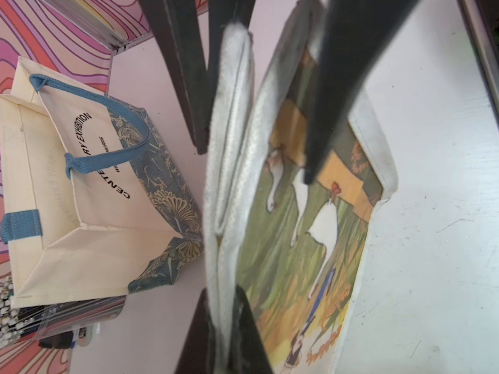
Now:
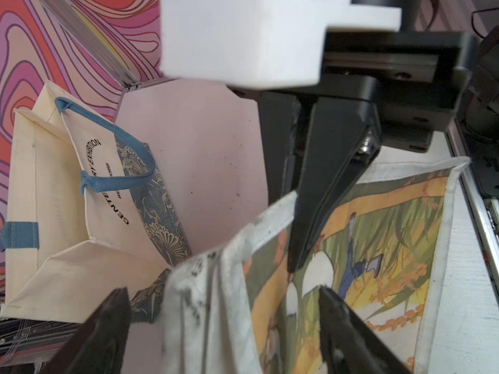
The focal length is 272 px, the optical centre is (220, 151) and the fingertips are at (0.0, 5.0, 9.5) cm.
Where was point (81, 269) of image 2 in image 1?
[85, 252]
